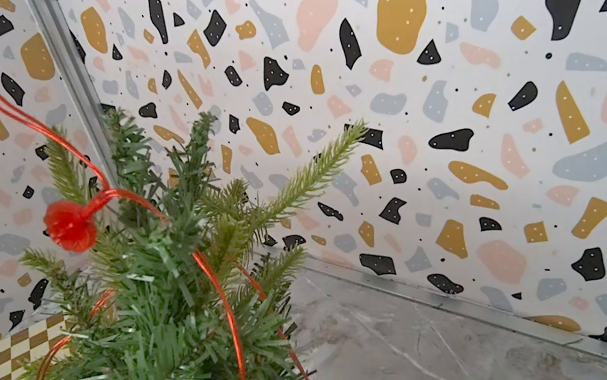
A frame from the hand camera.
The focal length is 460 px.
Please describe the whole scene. A small artificial evergreen with a red cord and a red pom-pom stands in front of walls covered in a terrazzo-style pattern of black, mustard, pink and grey patches. A grey marble-look surface lies to the right, and part of a tan-and-white checkered surface shows at the lower left.
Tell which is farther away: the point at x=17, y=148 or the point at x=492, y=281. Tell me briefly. The point at x=17, y=148 is the farther one.
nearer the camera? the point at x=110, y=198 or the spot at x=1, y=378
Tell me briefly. The point at x=110, y=198, by the look of it.
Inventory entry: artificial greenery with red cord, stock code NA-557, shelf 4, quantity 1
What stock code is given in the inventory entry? NA-557
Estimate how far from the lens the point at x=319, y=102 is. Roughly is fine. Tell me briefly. Maybe 601 mm.
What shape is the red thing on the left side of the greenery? It is roughly round, like a small fluffy ball.
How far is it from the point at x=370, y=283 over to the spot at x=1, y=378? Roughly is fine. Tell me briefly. That's roughly 520 mm.
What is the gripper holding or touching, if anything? No gripper is visible
